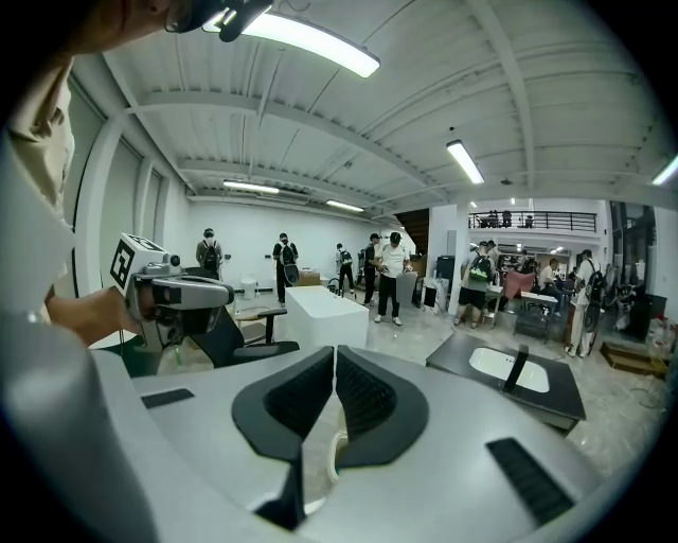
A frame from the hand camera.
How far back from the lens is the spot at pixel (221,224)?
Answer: 378 cm
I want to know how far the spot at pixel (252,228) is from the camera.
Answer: 421 cm
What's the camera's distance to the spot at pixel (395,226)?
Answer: 585 cm
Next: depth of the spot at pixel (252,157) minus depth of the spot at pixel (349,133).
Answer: 27 cm
